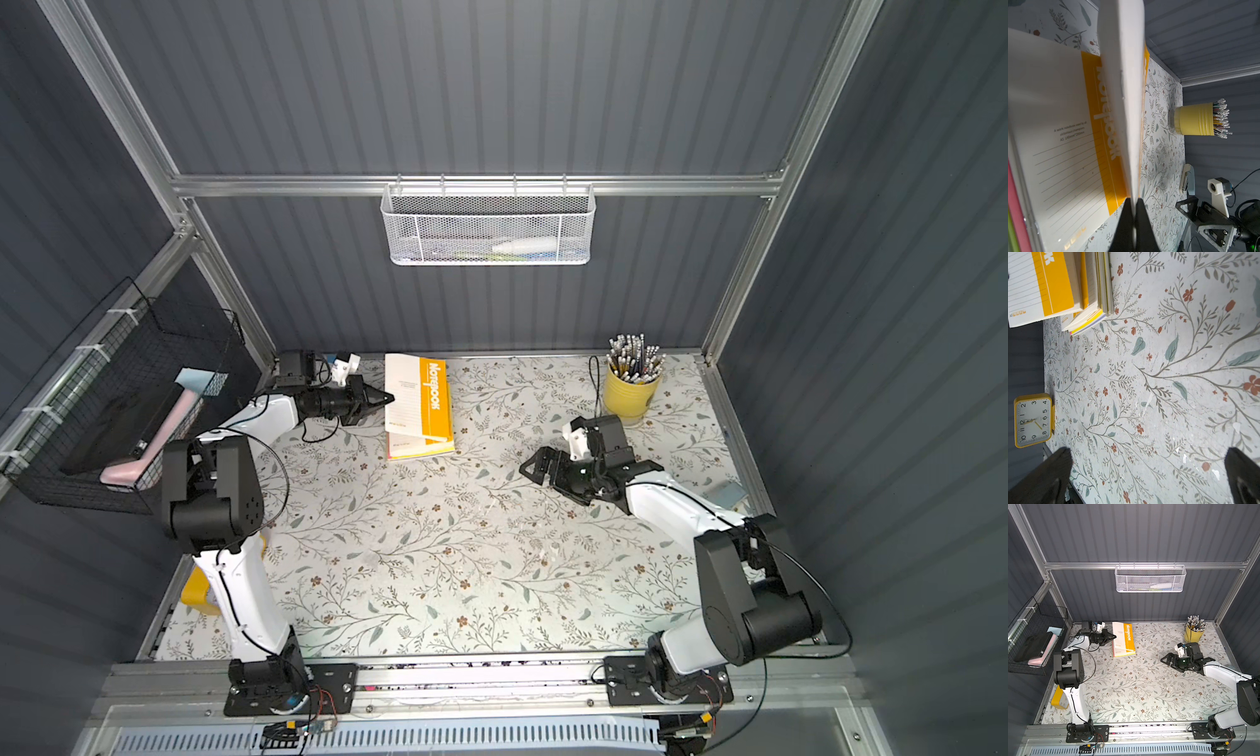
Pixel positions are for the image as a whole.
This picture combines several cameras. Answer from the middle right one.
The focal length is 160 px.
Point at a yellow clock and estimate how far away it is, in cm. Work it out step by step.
Location: (1033, 419)
Endpoints: (1034, 394), (1035, 444)
Span in pixels = sqrt((1035 - 1034)**2 + (444 - 394)**2) = 50 px
True span ~ 15.6 cm
Depth = focal length * true span / span in pixels = 160 * 15.6 / 50 = 49.9 cm
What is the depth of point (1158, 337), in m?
0.210
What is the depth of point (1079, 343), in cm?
38.4
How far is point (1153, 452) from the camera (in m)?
0.223
